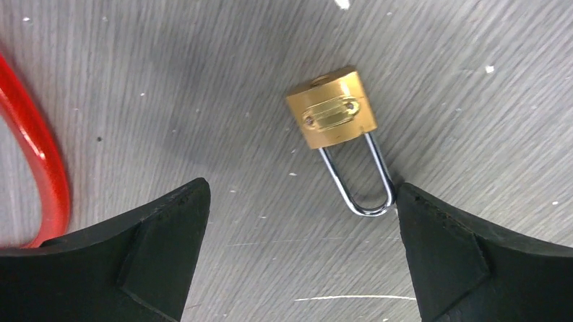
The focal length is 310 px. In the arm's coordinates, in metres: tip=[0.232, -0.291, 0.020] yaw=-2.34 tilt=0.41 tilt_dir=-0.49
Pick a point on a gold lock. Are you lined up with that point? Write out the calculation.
Gold lock: at (328, 103)
Where the gripper would land: (302, 180)
Error right in the image ≈ 0.013 m
Error up in the image ≈ 0.046 m
Image right, in the arm's axes = (cos(yaw), sin(yaw)) = (cos(-2.34), sin(-2.34)) = (-0.696, -0.718)
Image up, in the arm's axes = (-sin(yaw), cos(yaw)) = (0.718, -0.696)
Move = error right × image right + error up × image up = 0.013 × (-0.696, -0.718) + 0.046 × (0.718, -0.696) = (0.024, -0.041) m
New position = tip + move = (0.232, -0.291) + (0.024, -0.041) = (0.256, -0.332) m
Distance to move = √(0.024² + (-0.041)²) = 0.048 m
Lined up (within 0.02 m)? 0.048 ≥ 0.02, so no
